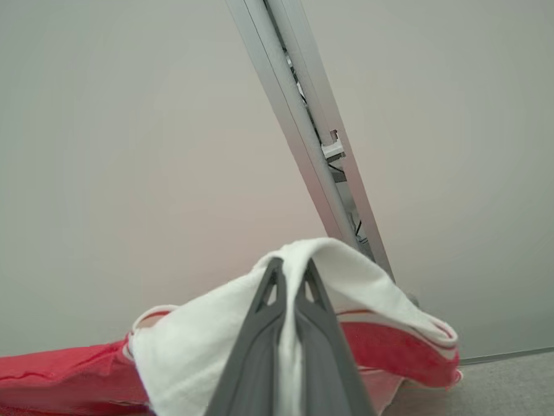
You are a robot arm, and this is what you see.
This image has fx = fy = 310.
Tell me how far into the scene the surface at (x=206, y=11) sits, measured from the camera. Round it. The surface at (x=206, y=11) lies at roughly 34 centimeters from the camera.
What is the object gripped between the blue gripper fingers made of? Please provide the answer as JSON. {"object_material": "fabric", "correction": "The gripper fingers are dark grey, not blue."}
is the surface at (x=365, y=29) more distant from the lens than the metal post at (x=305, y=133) No.
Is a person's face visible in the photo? No, there is no face visible in the photo.
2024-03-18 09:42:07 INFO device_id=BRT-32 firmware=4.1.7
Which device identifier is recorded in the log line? The device identifier is BRT-32.
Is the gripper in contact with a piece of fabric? Yes, the gripper is holding a piece of fabric.
